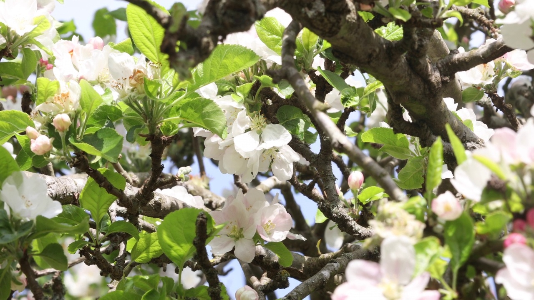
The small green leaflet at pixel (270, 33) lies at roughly 47.0 centimeters from the camera.
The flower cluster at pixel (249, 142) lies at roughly 47.1 centimeters from the camera.
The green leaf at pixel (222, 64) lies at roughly 43.9 centimeters from the camera.
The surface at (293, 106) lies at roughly 50.6 centimeters from the camera.
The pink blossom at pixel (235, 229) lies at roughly 48.5 centimeters from the camera.
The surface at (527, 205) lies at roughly 32.6 centimeters from the camera.
